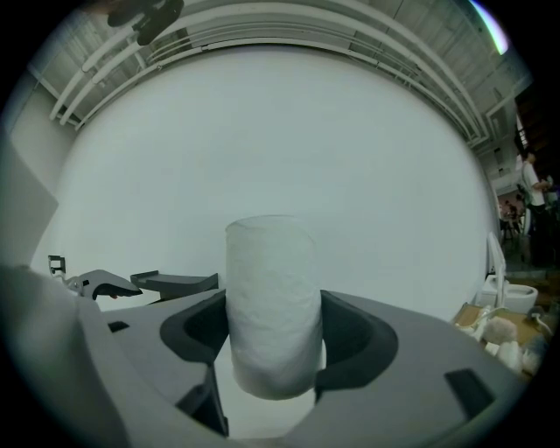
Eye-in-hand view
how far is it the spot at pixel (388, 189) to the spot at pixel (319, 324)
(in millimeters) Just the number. 449
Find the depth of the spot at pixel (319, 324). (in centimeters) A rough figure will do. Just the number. 7
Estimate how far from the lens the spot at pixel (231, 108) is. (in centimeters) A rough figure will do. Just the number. 35
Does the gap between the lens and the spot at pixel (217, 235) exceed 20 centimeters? Yes
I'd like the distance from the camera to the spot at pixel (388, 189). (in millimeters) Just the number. 339
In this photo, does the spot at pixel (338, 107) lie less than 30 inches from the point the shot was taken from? Yes
